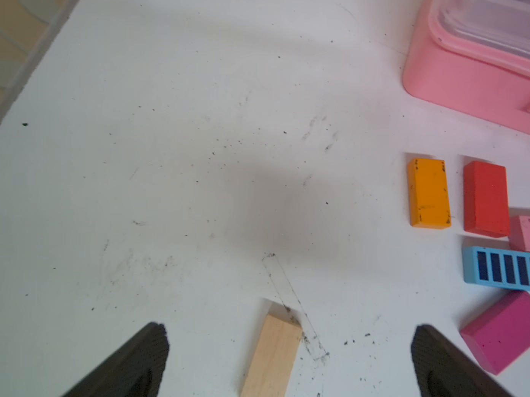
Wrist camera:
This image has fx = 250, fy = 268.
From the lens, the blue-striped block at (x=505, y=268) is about 20 centimeters away.
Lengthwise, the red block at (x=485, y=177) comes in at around 6 centimeters.
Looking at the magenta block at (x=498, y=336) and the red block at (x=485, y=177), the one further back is the red block.
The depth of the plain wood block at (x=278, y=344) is 18 centimeters.
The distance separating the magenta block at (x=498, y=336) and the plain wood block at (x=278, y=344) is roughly 16 centimeters.
